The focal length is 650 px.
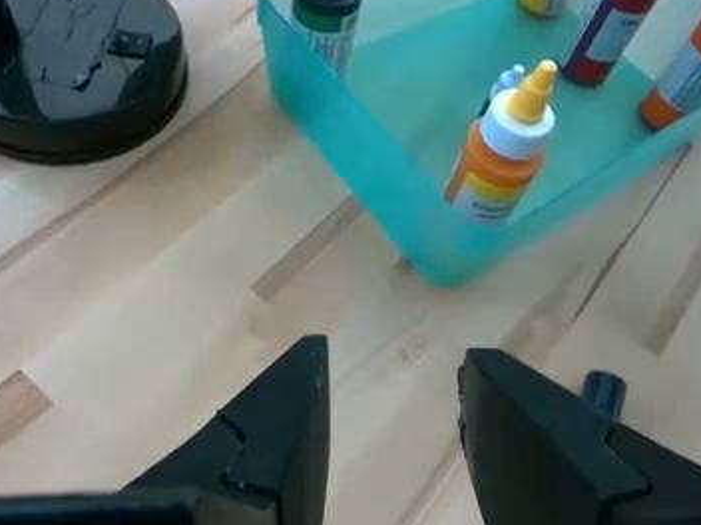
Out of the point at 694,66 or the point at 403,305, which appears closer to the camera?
the point at 403,305

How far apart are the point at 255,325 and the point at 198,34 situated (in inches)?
7.74

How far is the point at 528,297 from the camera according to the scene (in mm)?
330

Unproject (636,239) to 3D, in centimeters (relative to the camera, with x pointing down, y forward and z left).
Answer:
(-1.3, 36.0, -15.9)

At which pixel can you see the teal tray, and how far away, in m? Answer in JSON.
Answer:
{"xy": [379, 72], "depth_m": 0.393}

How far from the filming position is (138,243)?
31.2 cm

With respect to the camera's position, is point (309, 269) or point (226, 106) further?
point (226, 106)

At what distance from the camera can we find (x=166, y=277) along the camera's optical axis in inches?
12.02

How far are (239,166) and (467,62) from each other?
16.8cm

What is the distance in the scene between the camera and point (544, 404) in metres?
0.081

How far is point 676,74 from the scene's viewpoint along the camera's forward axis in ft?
1.224

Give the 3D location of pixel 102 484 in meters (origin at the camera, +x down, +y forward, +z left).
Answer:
(0.088, 0.256, 0.099)

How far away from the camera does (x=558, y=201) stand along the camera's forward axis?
299 millimetres

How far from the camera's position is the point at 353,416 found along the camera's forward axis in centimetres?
28.5

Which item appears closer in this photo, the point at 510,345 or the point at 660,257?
the point at 510,345

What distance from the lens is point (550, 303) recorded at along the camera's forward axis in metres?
0.331

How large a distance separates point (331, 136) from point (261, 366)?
0.404 feet

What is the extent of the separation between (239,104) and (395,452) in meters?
0.210
